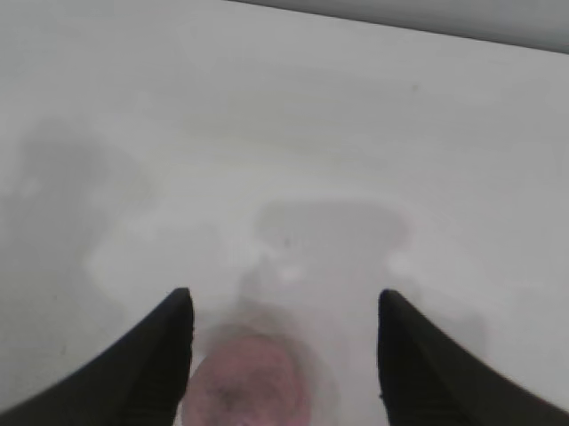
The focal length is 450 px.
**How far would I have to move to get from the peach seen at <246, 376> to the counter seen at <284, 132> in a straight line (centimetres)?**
13.0 centimetres.

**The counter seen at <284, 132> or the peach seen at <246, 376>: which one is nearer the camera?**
The peach.

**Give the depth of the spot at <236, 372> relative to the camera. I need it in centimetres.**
21.2 centimetres.

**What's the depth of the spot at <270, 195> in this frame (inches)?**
9.9 inches.

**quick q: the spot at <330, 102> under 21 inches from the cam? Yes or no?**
Yes.

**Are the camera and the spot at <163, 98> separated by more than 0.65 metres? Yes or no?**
No.

